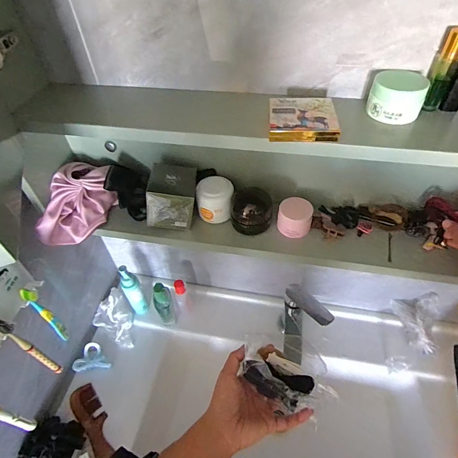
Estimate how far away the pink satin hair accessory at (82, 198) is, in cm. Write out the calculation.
Opposite edges: (76, 162), (76, 244)
Actual size across the view ≈ 13.4 cm
Size in the image = 244 − 162 = 82 px
Focal length ≈ 320 px
Depth = focal length × actual size / size in the image = 320 × 13.4 / 82 = 52.3 cm
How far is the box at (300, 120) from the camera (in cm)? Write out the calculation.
Opposite edges: (268, 119), (338, 119)
Actual size across the view ≈ 7.9 cm
Size in the image = 338 − 268 = 70 px
Depth = focal length × actual size / size in the image = 320 × 7.9 / 70 = 36.1 cm
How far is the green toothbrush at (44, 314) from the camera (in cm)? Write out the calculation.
Opposite edges: (20, 290), (67, 338)
Actual size across the view ≈ 10.1 cm
Size in the image = √((67 − 20)² + (338 − 290)²) = 67 px
Depth = focal length × actual size / size in the image = 320 × 10.1 / 67 = 48.2 cm
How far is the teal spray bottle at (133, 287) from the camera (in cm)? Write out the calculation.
Opposite edges: (120, 265), (144, 313)
Actual size across the view ≈ 12.4 cm
Size in the image = √((144 − 120)² + (313 − 265)²) = 54 px
Depth = focal length × actual size / size in the image = 320 × 12.4 / 54 = 73.5 cm
